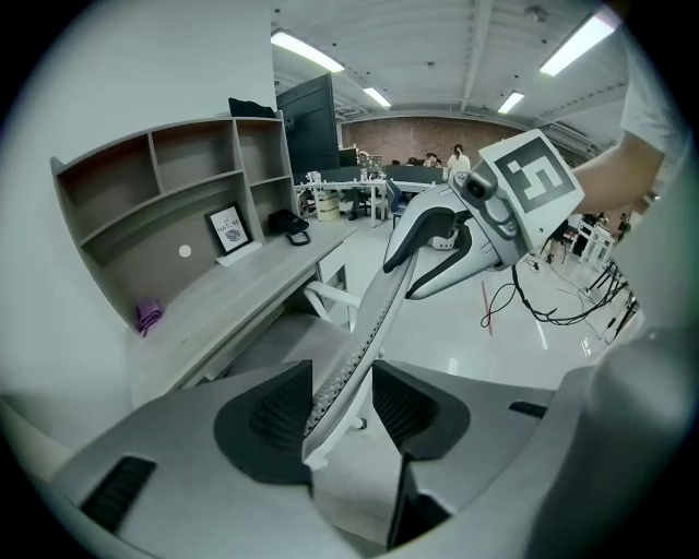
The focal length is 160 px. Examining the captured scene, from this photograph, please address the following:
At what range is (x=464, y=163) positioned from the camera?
2741mm

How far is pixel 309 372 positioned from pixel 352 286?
58.83 inches

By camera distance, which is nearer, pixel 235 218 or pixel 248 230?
pixel 235 218

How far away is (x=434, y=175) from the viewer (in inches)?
72.66

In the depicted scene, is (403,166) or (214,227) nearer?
(214,227)

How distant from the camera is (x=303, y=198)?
12.092 ft

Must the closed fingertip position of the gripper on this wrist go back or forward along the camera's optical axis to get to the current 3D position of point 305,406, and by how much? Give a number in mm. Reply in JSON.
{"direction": "back", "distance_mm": 31}

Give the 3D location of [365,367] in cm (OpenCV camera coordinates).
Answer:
(1.2, 5.6, 9.9)

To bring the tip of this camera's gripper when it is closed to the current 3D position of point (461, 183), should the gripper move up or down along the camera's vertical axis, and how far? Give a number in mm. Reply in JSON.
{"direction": "up", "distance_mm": 147}

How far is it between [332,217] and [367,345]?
354.3cm

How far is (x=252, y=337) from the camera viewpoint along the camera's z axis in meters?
0.776

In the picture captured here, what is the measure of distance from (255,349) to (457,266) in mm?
893

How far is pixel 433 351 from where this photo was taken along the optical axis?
982 millimetres

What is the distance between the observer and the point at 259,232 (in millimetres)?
695

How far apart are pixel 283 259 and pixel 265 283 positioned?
0.146m

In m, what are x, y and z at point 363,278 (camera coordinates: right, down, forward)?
(0.172, -0.014, 1.671)

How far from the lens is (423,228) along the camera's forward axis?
173 mm

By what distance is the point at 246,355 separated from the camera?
70.7 centimetres

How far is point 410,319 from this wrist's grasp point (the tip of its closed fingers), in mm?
1242

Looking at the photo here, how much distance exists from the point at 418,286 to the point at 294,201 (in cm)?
88.1

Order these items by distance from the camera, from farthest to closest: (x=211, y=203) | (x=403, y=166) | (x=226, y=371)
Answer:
(x=403, y=166)
(x=226, y=371)
(x=211, y=203)

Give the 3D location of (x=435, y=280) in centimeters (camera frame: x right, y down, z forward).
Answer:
(8.6, 0.0, 14.8)

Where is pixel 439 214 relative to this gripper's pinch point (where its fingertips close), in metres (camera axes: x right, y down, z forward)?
(0.091, -0.124, 0.044)

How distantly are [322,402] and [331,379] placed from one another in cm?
1.6

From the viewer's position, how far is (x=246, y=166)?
2.029 ft

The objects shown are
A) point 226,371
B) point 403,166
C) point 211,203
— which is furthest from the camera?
point 403,166
